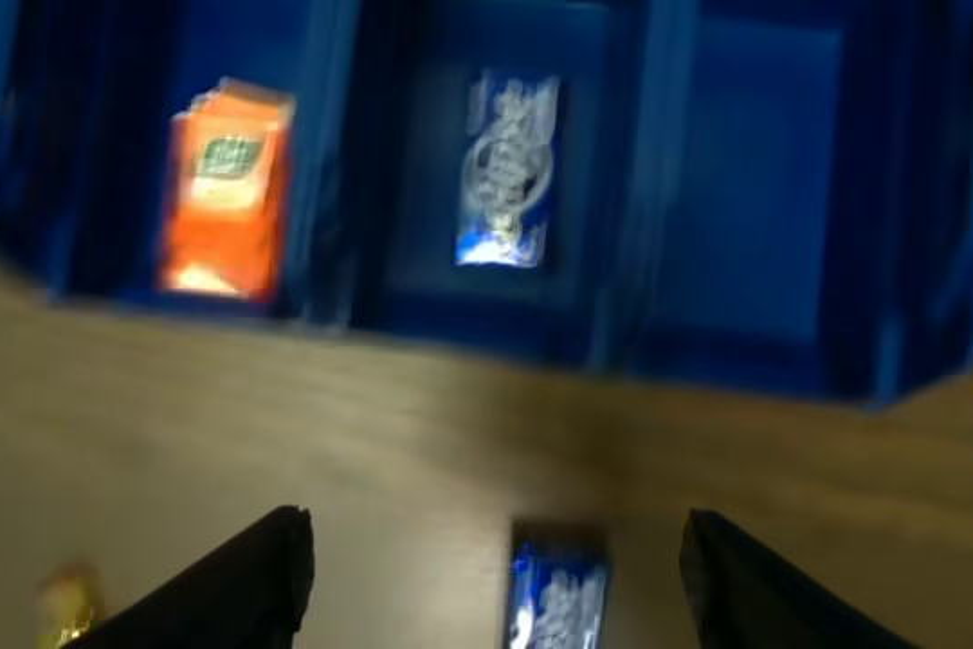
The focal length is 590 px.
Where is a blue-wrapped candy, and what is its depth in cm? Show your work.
Location: (509, 166)
Edges: (500, 265), (515, 73)
Size in pixels = sqrt((515 - 500)^2 + (265 - 73)^2) = 193 px
Real size: about 7.4 cm
Depth = focal length * real size / size in pixels = 590 * 7.4 / 193 = 22.6 cm
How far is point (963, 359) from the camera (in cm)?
17.0
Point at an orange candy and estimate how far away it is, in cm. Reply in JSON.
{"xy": [222, 188], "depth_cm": 19.9}
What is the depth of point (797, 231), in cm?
24.4
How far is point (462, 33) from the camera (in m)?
0.245
